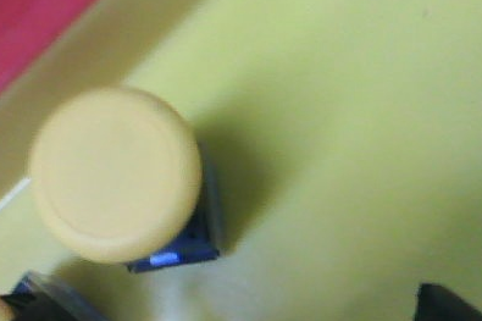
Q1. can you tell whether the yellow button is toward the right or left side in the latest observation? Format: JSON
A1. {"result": "left"}

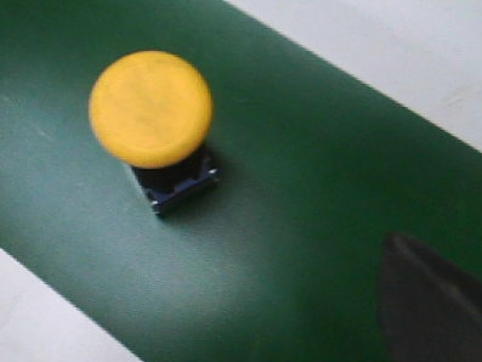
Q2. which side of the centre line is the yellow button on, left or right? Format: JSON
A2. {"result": "left"}

